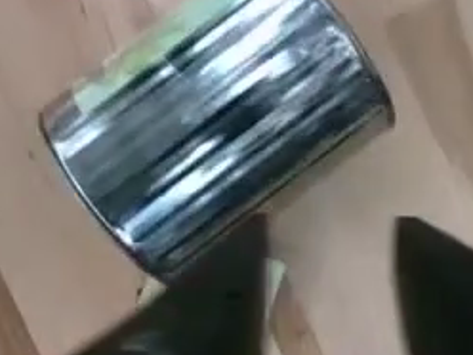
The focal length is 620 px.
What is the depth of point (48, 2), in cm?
26.4
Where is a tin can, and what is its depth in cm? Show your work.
Pixel: (218, 136)
Endpoints: (90, 211), (342, 19)
Span in pixels = √((342 - 90)² + (211 - 19)²) = 317 px
True span ≈ 9.0 cm
Distance from the camera = focal length · true span / span in pixels = 620 · 9.0 / 317 = 17.6 cm
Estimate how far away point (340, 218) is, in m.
0.27
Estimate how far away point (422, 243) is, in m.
0.09
